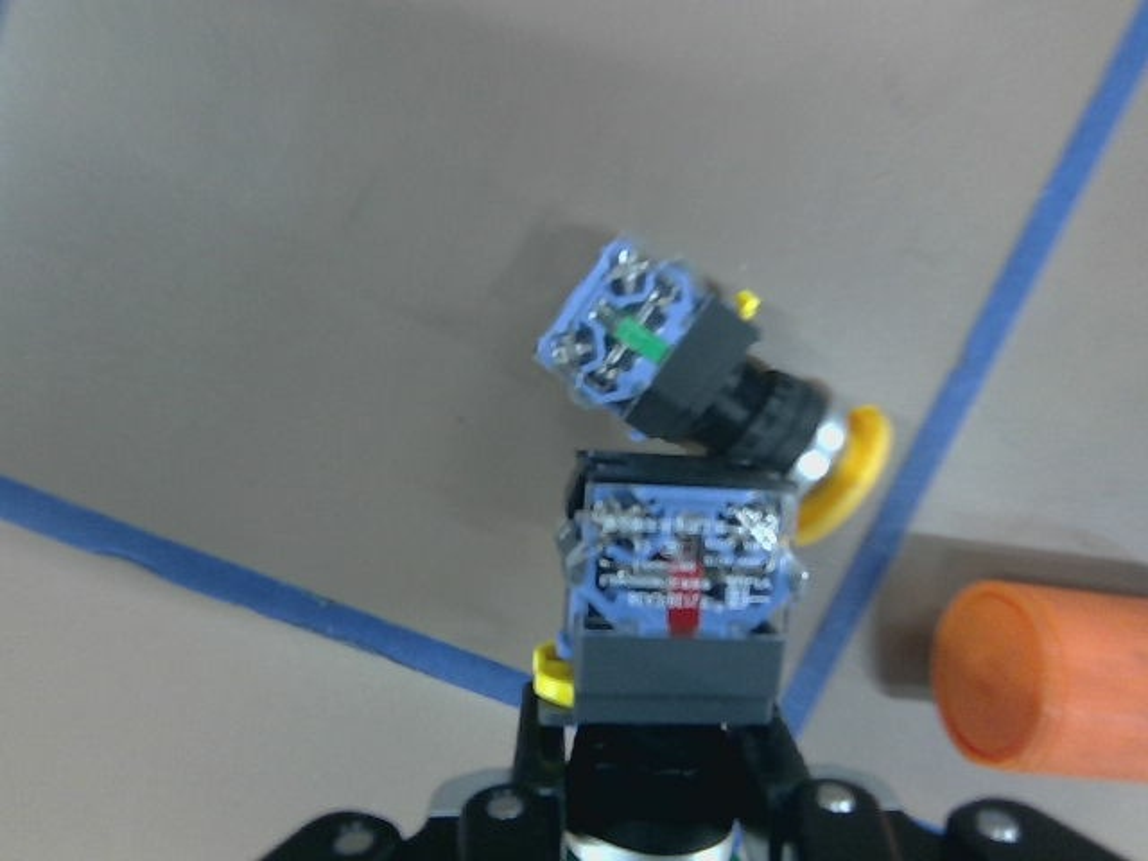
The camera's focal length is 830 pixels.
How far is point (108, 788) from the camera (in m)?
0.206
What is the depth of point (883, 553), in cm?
21.9
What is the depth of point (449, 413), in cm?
19.9
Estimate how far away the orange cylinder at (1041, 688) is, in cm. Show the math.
Physical size ~ 4.3 cm
Opposite edges: (1035, 770), (1049, 588)
Size in the image = sqrt((1049 - 1035)**2 + (770 - 588)**2) = 183 px
Distance = focal length * physical size / size in the image = 830 * 4.3 / 183 = 19.5 cm
